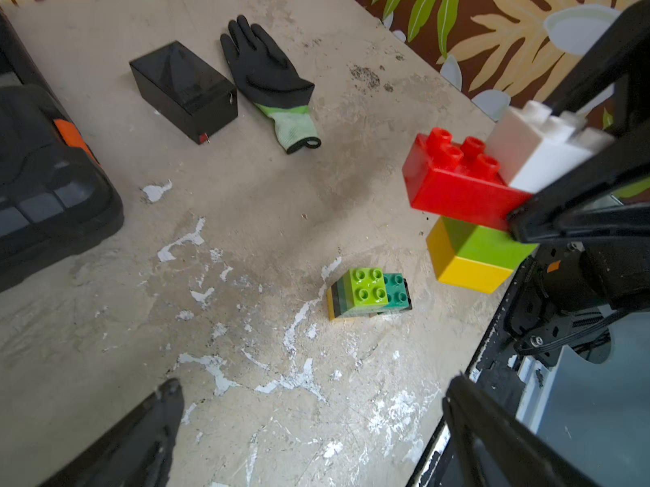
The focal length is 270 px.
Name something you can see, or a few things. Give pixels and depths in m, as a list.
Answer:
- white brick (538, 151): 0.098 m

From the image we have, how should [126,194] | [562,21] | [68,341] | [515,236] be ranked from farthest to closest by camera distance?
[562,21] > [126,194] > [68,341] > [515,236]

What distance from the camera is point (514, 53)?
1.668 feet

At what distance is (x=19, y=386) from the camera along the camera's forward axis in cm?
21.3

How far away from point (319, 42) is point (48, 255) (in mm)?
486

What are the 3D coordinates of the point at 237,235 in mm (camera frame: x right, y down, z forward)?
(-99, -9, 307)

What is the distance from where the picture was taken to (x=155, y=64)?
1.019 ft

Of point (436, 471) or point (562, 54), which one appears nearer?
point (436, 471)

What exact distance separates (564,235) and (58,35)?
0.564 metres

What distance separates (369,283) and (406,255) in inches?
5.35

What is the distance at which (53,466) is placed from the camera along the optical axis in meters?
0.202

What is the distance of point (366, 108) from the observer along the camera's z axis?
445 mm

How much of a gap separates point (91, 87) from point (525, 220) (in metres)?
0.464

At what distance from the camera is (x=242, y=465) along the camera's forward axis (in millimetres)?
232

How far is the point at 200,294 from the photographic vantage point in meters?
0.274

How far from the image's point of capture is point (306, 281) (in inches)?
12.11

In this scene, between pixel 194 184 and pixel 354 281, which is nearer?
pixel 354 281

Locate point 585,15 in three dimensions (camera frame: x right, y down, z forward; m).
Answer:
(0.406, -0.333, 0.425)
